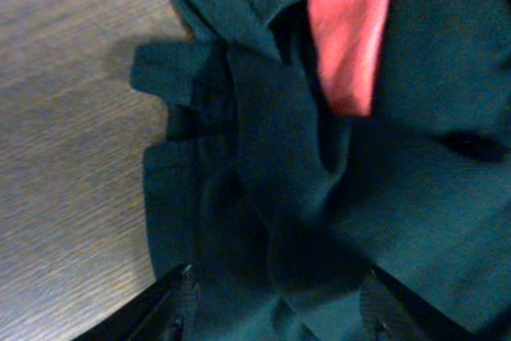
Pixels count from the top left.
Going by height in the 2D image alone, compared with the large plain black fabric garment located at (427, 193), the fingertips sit lower.
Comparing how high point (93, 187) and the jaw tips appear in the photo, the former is higher.
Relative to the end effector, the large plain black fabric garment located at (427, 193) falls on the right.
